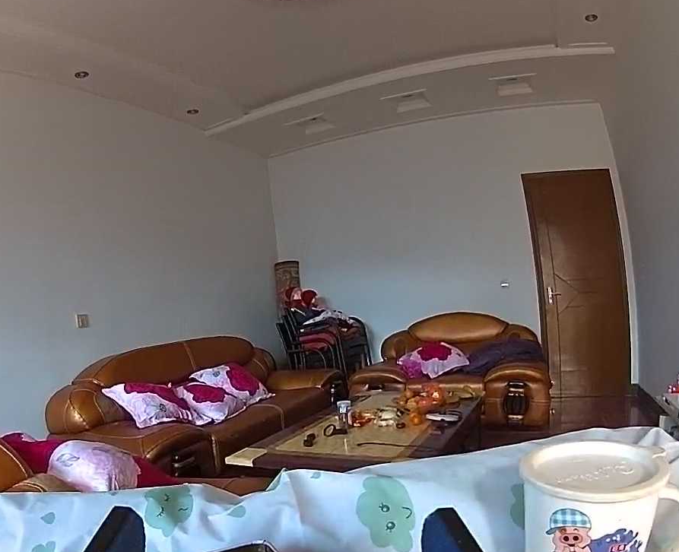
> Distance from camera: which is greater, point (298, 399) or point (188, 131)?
point (188, 131)
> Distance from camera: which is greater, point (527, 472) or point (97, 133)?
point (97, 133)
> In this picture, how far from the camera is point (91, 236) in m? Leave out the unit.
2.89
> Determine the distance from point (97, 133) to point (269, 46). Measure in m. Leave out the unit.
1.39
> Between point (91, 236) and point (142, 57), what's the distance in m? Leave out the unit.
1.32
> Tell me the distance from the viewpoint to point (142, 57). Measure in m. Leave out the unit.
2.82
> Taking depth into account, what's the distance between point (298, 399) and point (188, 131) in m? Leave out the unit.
2.61
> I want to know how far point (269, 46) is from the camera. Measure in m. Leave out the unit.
3.07
